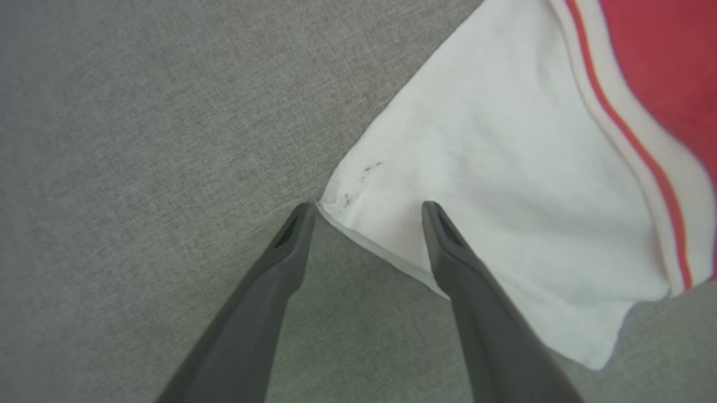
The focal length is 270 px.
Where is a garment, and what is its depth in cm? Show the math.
Pixel: (486, 141)
Edges: (407, 84), (650, 300)
Size in pixels = √((650 − 407)² + (300 − 84)²) = 325 px
Actual size ≈ 13.4 cm
Distance from the camera = focal length × actual size / size in pixels = 270 × 13.4 / 325 = 11.1 cm
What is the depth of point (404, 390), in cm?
11.4
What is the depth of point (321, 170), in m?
0.112
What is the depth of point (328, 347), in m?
0.113
